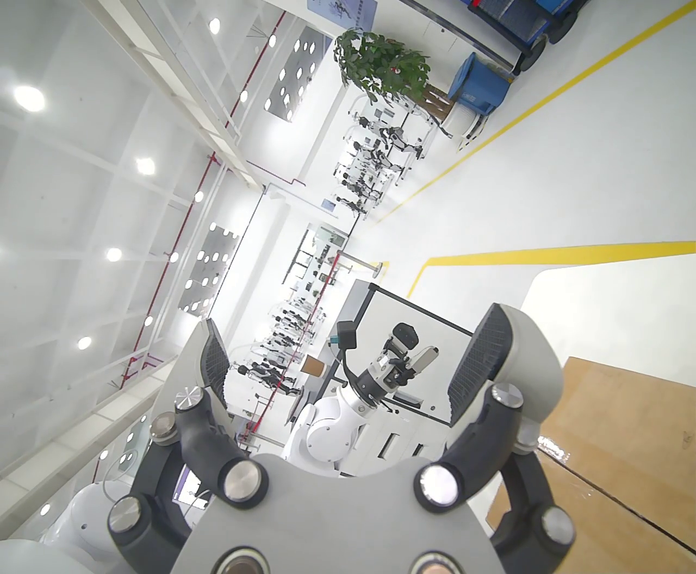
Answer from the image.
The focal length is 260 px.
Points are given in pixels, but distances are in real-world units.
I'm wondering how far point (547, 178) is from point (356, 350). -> The vector from point (356, 350) to point (547, 178) has a length of 5.7 feet.
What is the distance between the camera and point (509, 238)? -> From the viewpoint of this photo, point (509, 238) is 5.6 feet away.
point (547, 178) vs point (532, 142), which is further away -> In terms of distance to the camera, between point (547, 178) and point (532, 142) the larger belongs to point (532, 142).
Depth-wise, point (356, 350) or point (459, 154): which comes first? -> Between point (459, 154) and point (356, 350), the nearer to the camera turns out to be point (356, 350).
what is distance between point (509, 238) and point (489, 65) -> Between point (509, 238) and point (489, 65), the distance is 7.9 feet.
